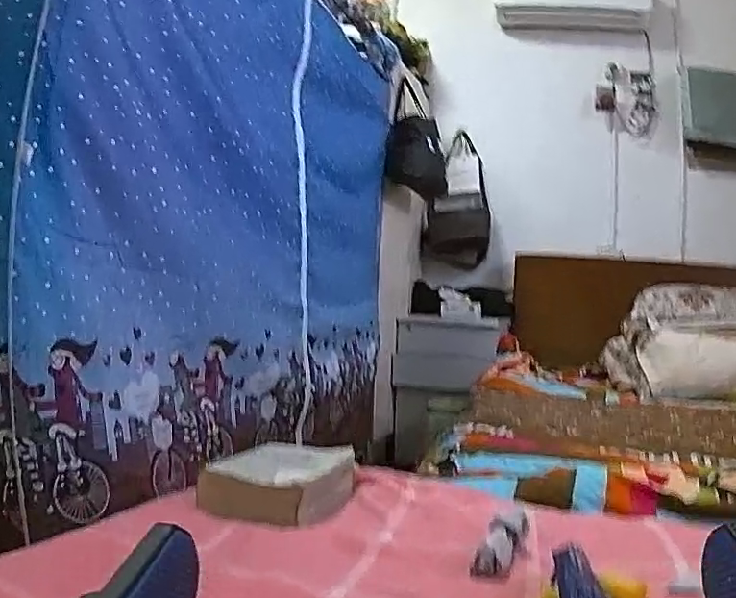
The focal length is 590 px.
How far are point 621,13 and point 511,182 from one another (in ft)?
3.377

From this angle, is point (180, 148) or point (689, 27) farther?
point (689, 27)

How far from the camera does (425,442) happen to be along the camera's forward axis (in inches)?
90.11

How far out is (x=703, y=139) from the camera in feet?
7.697

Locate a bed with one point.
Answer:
[695, 425]

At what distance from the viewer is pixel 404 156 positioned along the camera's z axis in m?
2.094

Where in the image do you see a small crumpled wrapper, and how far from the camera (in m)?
(500, 539), 0.335 m

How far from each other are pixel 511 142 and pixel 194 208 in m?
2.079

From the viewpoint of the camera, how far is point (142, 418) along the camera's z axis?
0.877 m

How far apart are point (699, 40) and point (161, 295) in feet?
9.159

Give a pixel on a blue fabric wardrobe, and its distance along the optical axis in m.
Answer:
(146, 232), 0.890 m

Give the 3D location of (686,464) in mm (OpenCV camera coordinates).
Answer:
(613, 313, 991)

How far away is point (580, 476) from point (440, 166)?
5.441ft

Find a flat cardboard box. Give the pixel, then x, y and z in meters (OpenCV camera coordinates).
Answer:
(276, 482), at (-0.069, 0.130, 0.410)

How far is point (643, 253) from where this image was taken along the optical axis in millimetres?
2512

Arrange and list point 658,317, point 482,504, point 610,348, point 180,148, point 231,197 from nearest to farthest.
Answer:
point 482,504 < point 180,148 < point 231,197 < point 658,317 < point 610,348

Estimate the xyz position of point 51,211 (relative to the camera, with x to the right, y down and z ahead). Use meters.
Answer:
(-0.437, -0.128, 0.726)

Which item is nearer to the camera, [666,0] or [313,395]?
[313,395]

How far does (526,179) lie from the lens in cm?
270.1

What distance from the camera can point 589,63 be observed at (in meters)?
2.608

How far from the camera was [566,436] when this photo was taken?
1224mm
